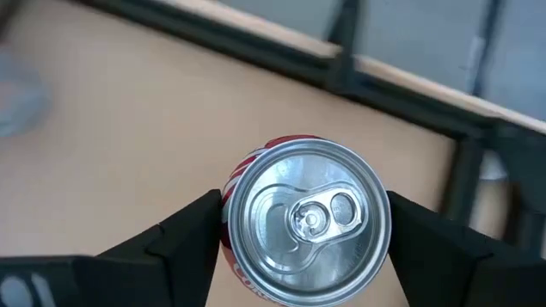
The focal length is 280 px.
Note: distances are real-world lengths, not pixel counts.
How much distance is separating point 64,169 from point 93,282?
22.0 cm

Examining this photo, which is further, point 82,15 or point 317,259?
point 82,15

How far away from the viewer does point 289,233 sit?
0.089 metres

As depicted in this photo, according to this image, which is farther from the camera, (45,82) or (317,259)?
(45,82)

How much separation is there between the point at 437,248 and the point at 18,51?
0.325 metres

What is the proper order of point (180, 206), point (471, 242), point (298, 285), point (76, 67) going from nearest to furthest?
point (471, 242) → point (298, 285) → point (180, 206) → point (76, 67)

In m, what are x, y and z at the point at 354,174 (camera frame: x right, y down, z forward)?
(0.028, 0.007, 0.094)

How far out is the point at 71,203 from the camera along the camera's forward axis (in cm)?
20.4

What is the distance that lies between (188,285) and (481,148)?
23.7cm

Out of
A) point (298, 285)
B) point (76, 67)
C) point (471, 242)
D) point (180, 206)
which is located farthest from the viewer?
point (76, 67)

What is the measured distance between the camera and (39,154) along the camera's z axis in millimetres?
216

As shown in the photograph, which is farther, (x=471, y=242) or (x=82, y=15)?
(x=82, y=15)

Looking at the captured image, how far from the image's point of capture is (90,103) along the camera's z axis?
0.224 m

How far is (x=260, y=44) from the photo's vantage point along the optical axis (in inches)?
8.88

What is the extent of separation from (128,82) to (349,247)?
0.219 metres

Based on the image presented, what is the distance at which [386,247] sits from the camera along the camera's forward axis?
9.0cm

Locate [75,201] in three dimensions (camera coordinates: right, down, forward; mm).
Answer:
(-146, 36, 205)

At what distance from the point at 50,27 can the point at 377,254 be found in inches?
12.04

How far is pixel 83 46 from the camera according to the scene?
236 millimetres

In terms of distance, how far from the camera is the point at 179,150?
0.218 meters

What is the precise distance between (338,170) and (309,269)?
0.033 meters

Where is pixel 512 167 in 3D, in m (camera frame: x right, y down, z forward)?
(0.181, 0.010, 0.207)

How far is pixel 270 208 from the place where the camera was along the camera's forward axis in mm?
90
